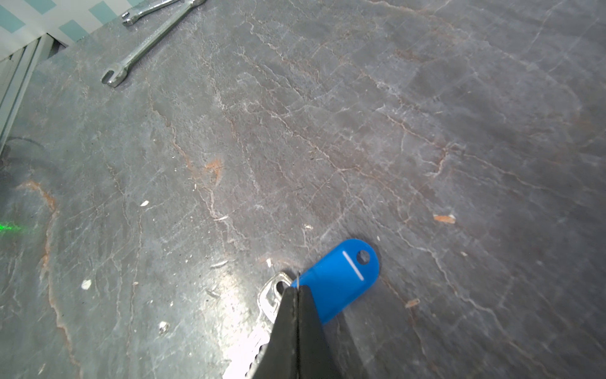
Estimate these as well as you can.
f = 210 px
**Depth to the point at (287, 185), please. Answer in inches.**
5 in

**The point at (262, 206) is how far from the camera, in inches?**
5 in

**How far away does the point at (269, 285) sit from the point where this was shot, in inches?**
4 in

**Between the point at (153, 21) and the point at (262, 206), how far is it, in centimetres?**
29 cm

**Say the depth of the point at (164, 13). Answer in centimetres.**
26 cm

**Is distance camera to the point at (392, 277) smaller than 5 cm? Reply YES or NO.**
NO

